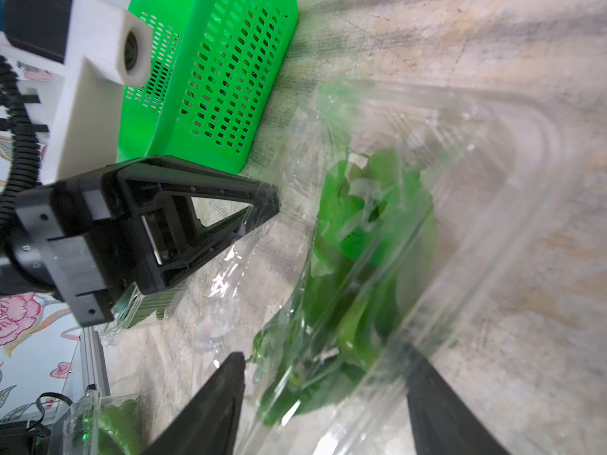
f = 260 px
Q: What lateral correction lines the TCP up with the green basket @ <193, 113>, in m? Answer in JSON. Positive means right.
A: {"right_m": -0.109}
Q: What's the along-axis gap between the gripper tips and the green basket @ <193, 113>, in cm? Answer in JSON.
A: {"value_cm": 16.7}
